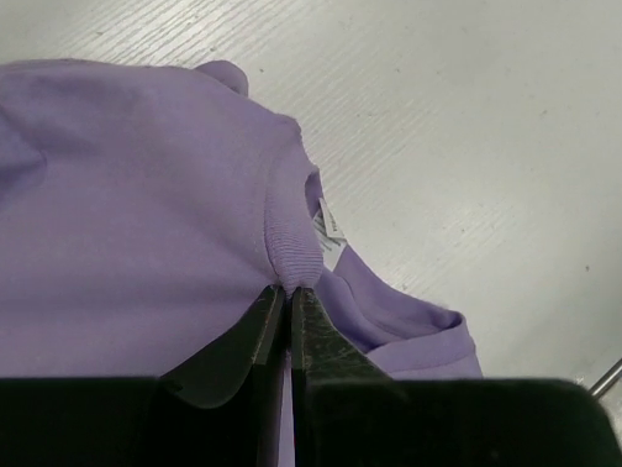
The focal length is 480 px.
[request] Which way is the purple fabric at pixel (104, 211) from the fingertips, left or right, and how far in cm? No need to be exact. Format: JSON Use signs: + is right.
[reply] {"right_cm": -9}
[request] How far forward until the jaws are level with the purple fabric at pixel (104, 211) in cm? No need to be exact. Format: JSON
[reply] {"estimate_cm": 7}
